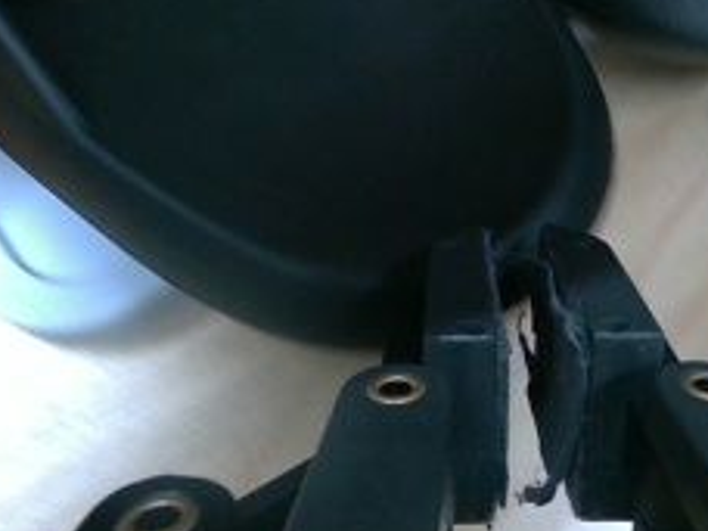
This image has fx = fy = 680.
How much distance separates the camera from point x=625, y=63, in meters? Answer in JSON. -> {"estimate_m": 0.161}
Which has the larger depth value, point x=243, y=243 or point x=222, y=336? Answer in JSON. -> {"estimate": "point x=222, y=336"}
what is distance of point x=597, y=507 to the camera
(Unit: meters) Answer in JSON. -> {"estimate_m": 0.076}
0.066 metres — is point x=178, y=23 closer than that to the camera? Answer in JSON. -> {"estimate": false}
